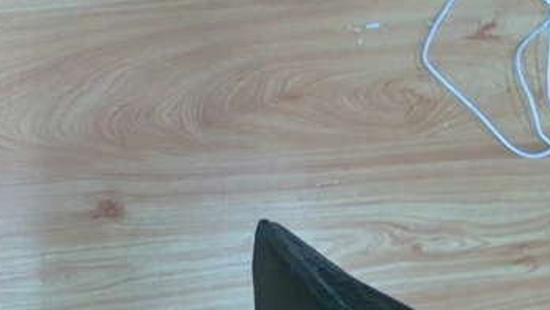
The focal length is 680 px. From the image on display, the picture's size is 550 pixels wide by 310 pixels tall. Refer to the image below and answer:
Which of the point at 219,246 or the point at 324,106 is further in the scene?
the point at 324,106

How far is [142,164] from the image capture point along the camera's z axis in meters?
0.386

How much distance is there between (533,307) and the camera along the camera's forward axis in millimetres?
456

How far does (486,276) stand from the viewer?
448 millimetres

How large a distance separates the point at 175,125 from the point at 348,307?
306 millimetres

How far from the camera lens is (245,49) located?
41.3 cm

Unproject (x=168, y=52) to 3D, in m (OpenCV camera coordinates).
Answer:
(-0.063, -0.061, 0.398)

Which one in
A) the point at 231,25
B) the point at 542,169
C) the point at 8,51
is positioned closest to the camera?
the point at 8,51

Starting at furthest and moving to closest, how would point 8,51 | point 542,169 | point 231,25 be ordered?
point 542,169 > point 231,25 > point 8,51

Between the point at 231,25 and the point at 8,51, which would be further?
the point at 231,25

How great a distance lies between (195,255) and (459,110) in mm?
189

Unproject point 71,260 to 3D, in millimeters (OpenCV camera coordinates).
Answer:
(-114, 60, 368)

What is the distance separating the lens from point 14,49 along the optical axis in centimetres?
36.9

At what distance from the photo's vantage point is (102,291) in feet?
1.221

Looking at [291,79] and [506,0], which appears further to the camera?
[506,0]

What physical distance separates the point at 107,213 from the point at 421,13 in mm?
233

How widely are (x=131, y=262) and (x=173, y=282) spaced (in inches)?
1.07

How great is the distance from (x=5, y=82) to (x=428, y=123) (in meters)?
0.257

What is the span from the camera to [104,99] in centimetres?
38.3

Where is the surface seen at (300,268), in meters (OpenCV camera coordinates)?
(0.004, 0.019, 0.115)

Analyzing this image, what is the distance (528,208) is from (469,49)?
0.105m

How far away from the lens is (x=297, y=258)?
0.120 metres

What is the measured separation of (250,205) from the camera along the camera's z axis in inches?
15.93
